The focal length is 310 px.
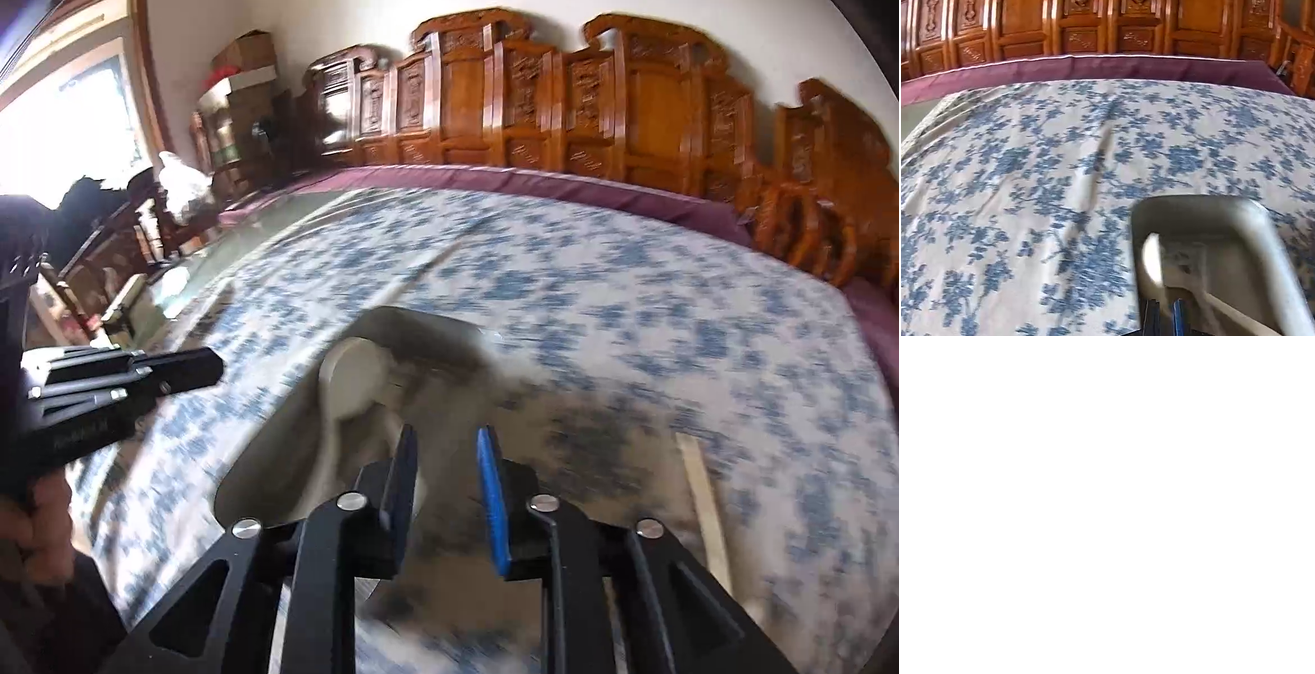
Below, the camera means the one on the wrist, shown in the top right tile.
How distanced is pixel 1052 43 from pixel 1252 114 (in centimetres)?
94.3

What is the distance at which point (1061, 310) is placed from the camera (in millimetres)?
235

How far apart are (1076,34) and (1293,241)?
1.148 m

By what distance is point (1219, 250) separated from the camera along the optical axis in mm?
271

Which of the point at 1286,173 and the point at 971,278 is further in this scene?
the point at 1286,173

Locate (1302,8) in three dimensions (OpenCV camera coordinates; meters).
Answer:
(0.788, -0.764, 1.048)

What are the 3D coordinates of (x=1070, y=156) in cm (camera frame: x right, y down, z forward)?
(-4.9, -1.5, 41.0)

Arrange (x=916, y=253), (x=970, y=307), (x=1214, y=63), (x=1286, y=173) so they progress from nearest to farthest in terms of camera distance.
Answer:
(x=970, y=307) < (x=916, y=253) < (x=1286, y=173) < (x=1214, y=63)

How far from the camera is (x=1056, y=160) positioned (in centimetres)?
40.5

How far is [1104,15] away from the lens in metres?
1.143

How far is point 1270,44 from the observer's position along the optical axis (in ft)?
3.665

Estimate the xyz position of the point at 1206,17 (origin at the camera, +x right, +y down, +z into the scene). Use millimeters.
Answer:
(360, -630, 1111)

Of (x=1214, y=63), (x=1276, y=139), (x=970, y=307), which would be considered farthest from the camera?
(x=1214, y=63)

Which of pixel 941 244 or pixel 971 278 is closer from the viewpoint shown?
pixel 971 278

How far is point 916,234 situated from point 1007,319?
0.574 ft

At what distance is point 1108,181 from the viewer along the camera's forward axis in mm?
366

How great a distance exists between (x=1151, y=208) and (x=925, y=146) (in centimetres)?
41.7

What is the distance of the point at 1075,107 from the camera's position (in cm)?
53.0

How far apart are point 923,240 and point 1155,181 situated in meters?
0.283

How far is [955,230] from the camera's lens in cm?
31.4

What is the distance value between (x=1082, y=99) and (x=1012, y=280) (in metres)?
0.372

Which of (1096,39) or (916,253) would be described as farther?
(1096,39)

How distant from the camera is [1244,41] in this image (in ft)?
3.705
